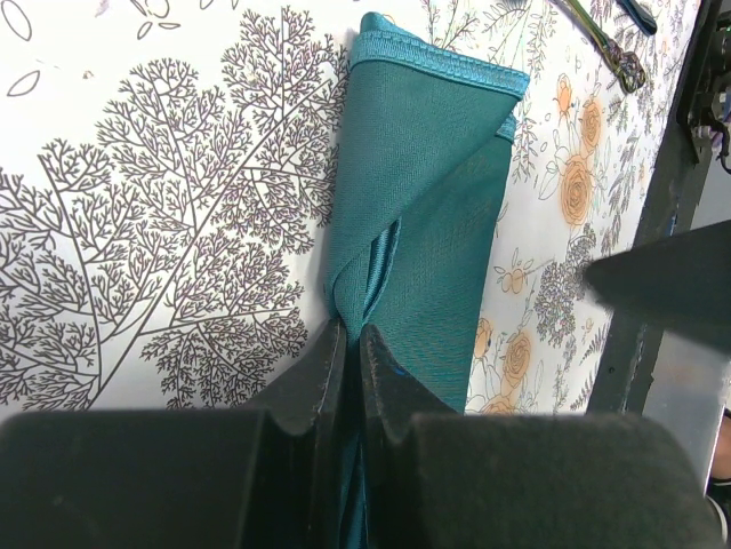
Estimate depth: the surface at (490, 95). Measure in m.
0.145
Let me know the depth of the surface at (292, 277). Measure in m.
0.140
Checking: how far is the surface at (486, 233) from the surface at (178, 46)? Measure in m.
0.122
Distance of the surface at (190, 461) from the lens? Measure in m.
0.032
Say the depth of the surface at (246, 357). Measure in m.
0.132
